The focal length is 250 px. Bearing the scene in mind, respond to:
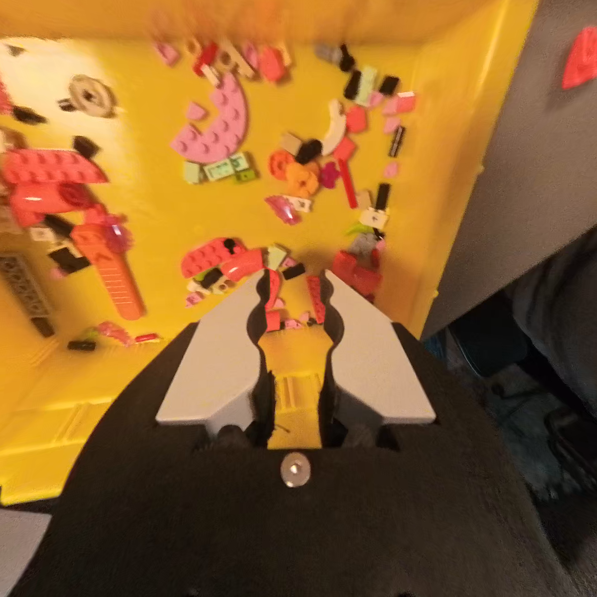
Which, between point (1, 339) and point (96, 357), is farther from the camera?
point (96, 357)

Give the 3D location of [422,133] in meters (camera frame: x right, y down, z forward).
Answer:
(0.068, -0.091, 0.138)

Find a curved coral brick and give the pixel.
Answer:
(274,287)

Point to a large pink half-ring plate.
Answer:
(219, 119)

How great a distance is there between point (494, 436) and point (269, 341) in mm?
168

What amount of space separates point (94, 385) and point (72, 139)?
0.155 m

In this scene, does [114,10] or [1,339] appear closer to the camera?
[114,10]

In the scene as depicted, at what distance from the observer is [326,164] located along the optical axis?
15.2 centimetres

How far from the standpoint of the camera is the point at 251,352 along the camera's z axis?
0.082 m

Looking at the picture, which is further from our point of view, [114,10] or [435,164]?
[435,164]

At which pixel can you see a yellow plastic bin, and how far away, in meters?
[155,232], 0.162 meters

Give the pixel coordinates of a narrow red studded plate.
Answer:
(317, 298)

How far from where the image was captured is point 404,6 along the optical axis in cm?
9.6

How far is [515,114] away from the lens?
15.6 centimetres

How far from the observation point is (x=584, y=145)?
0.172 m

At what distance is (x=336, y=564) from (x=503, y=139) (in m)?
0.230

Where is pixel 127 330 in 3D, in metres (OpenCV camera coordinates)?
(-0.137, 0.025, 0.200)

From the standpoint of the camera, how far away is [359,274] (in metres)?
0.198

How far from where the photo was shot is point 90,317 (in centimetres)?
19.0

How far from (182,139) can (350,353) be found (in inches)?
5.54

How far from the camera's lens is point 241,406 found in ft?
0.221
